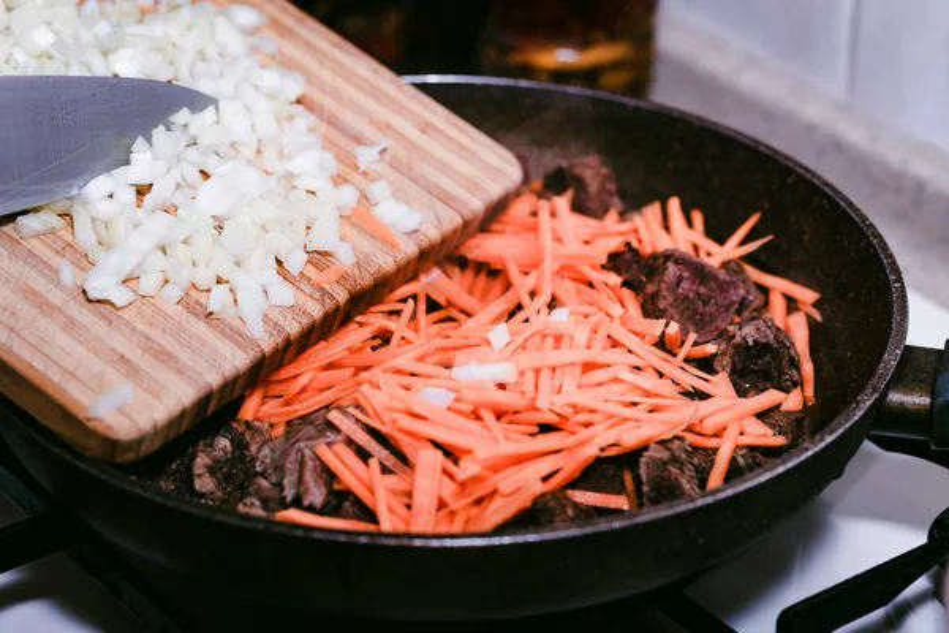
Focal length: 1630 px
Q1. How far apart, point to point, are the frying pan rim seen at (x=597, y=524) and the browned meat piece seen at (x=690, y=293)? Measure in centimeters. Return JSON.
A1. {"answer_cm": 13.9}

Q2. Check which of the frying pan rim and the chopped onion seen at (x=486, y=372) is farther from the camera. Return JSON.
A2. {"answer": "chopped onion"}

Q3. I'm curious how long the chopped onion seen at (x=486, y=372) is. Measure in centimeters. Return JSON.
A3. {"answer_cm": 1.9}

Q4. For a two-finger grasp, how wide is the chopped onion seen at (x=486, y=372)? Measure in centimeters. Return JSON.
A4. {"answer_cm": 0.6}

